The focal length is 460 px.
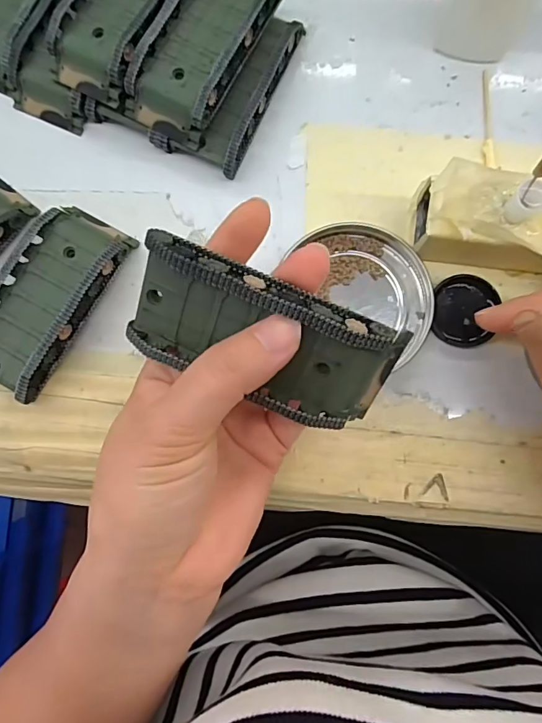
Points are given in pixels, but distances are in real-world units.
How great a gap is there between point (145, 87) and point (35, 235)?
9.2 cm

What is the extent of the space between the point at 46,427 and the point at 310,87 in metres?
0.23

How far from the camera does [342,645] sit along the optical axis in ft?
0.87

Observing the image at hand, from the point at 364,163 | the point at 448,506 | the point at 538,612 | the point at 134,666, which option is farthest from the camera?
the point at 538,612

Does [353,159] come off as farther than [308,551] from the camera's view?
No

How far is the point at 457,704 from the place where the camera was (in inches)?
7.23

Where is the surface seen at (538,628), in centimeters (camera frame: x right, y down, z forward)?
(22.7, 22.7, 39.3)

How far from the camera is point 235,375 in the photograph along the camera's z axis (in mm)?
150

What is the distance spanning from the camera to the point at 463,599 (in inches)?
11.85

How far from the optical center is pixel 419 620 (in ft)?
0.94

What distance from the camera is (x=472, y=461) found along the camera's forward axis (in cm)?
22.8

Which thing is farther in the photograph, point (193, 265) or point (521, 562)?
point (521, 562)

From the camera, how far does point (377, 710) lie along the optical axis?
0.576ft

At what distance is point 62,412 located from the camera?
0.750 ft

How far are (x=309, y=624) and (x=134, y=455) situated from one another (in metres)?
0.20

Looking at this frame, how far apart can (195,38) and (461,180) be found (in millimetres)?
150

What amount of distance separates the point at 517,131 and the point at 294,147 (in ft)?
0.40

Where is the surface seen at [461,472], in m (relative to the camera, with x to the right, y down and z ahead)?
(0.093, 0.055, 0.227)

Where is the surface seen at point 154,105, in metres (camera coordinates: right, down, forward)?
(-0.059, -0.129, 0.233)

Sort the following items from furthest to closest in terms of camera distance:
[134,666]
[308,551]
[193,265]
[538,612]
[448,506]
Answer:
[538,612], [308,551], [448,506], [134,666], [193,265]

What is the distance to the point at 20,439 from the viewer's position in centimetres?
22.7

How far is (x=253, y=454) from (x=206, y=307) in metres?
0.07

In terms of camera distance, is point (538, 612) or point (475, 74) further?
point (538, 612)
